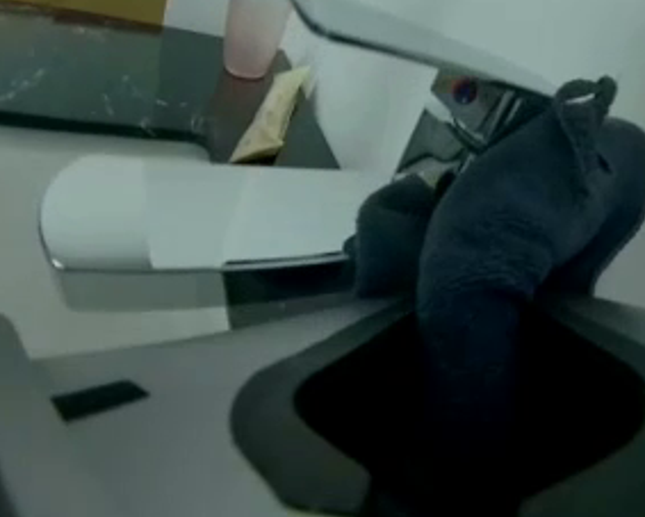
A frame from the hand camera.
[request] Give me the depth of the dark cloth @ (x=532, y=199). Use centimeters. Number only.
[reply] 8.0
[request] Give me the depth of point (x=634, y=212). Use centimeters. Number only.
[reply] 7.9
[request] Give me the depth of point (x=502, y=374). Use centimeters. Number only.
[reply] 8.6
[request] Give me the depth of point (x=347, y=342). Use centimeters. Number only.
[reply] 8.4
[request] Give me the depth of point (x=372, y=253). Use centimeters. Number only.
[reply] 11.2
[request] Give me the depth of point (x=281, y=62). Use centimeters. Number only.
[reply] 50.1
